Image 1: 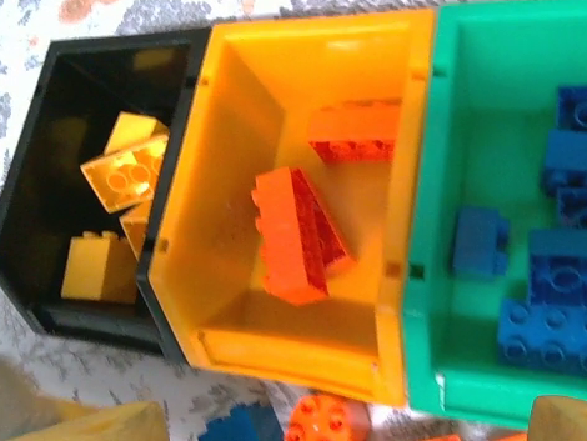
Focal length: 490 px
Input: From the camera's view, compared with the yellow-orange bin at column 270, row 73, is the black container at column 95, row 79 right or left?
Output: left
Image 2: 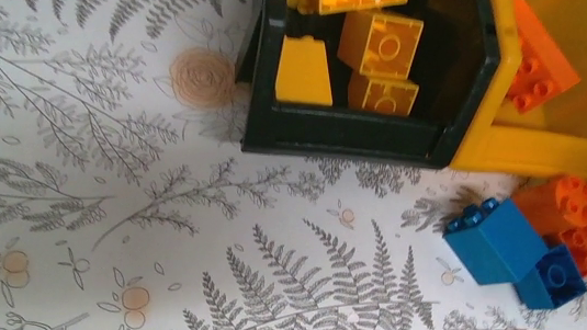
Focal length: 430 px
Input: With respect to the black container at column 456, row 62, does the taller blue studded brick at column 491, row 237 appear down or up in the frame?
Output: down
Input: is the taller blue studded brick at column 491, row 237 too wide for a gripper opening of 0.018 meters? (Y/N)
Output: Y
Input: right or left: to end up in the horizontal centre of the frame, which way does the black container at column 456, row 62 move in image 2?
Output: left
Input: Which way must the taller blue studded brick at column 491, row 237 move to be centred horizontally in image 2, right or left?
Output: left
